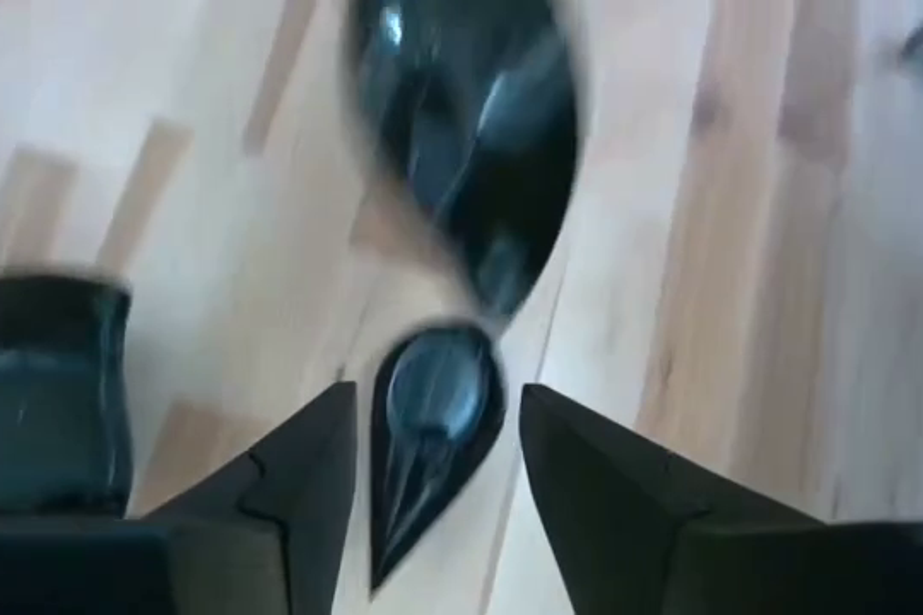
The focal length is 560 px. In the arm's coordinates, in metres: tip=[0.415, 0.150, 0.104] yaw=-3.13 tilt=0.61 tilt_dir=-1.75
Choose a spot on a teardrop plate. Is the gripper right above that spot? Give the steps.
Teardrop plate: at (428, 410)
Where the gripper would land: (384, 422)
Gap right in the image: about 0.016 m
Gap up in the image: about 0.005 m
Image right, in the arm's axes = (cos(yaw), sin(yaw)) = (cos(-3.13), sin(-3.13)) = (-1.000, -0.012)
Image up, in the arm's axes = (-sin(yaw), cos(yaw)) = (0.012, -1.000)
Move = gap right * image right + gap up * image up = 0.016 * (-1.000, -0.012) + 0.005 * (0.012, -1.000) = (-0.016, -0.005) m
New position = tip + move = (0.415, 0.150) + (-0.016, -0.005) = (0.399, 0.145) m
Distance to move = sqrt((-0.016)^2 + (-0.005)^2) = 0.017 m
Lined up (within 0.02 m)? 0.017 < 0.02, so yes
